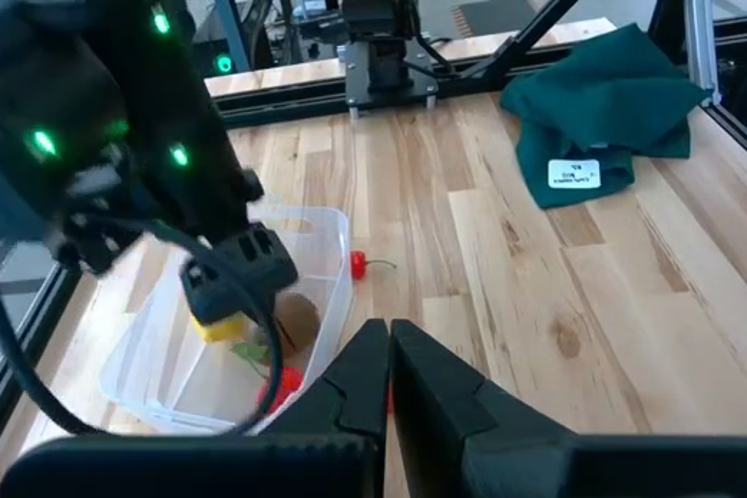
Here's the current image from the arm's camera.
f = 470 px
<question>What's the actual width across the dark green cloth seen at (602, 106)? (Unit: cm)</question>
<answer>20.3 centimeters</answer>
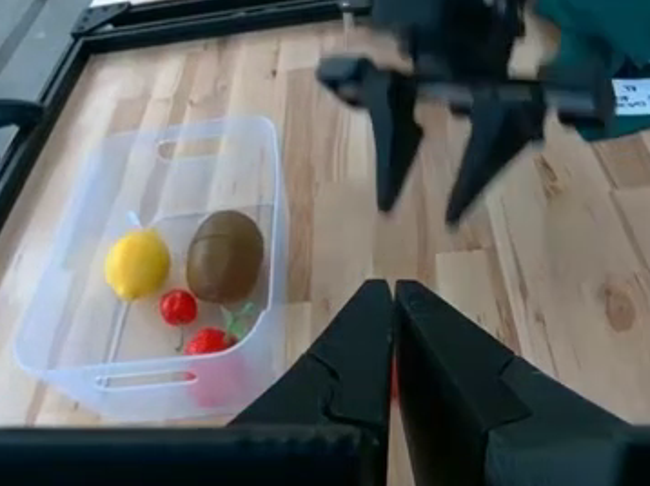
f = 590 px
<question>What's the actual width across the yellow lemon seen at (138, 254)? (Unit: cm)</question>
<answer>4.4 centimeters</answer>
